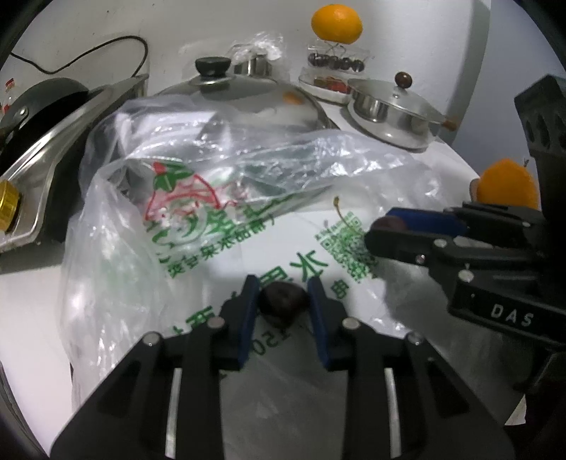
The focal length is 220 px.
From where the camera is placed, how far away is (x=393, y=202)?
0.162 meters

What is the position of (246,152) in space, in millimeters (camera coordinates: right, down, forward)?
(-22, -47, 128)

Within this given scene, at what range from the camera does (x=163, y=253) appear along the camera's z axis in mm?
127

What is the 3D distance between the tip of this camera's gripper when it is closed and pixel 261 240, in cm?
3.9

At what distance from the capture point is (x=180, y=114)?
119 millimetres

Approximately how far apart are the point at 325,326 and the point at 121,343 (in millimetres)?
124

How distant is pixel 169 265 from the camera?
133 millimetres

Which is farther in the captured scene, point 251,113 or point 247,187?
point 251,113

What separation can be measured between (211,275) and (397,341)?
115mm

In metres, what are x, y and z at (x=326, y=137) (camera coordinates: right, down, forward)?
(0.028, -0.058, 0.127)

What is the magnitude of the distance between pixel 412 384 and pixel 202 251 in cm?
14.3

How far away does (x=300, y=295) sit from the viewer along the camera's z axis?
0.358 feet

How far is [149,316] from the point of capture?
11.1 cm

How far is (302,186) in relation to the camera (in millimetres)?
145

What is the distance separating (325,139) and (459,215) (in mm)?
106

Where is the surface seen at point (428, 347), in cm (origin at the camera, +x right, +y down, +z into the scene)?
(5.3, 4.3, 5.6)

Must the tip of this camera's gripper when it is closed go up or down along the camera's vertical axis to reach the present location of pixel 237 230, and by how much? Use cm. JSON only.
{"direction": "up", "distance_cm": 3.4}

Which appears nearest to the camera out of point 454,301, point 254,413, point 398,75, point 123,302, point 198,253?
point 454,301

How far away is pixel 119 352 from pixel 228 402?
0.243 ft

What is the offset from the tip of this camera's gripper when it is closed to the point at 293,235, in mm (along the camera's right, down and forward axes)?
(9, -29, 30)

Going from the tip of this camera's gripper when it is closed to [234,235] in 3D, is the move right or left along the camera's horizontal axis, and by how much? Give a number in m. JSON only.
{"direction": "left", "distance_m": 0.034}

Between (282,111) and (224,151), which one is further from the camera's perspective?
(282,111)

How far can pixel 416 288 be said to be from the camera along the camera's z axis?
5.33 inches

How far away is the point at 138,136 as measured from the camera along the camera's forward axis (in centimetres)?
10.4

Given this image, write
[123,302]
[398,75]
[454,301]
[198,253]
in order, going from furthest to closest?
[398,75]
[198,253]
[123,302]
[454,301]

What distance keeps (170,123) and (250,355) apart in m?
0.149

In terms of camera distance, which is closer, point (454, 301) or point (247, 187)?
point (454, 301)
